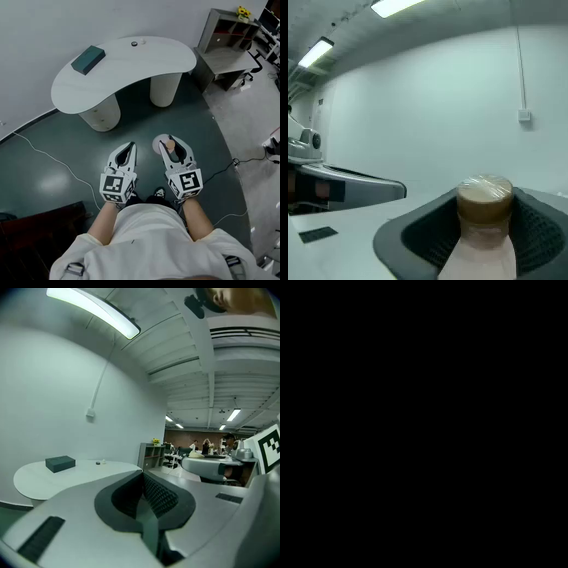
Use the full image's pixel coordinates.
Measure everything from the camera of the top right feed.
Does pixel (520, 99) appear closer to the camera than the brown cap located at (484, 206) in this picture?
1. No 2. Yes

1

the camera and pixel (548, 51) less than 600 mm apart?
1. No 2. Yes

1

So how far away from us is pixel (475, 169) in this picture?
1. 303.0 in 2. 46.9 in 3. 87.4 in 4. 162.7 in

2

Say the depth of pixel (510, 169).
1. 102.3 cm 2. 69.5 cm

1

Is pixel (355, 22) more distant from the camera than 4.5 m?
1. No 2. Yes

1

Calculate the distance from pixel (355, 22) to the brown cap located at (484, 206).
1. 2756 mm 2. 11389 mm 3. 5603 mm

1

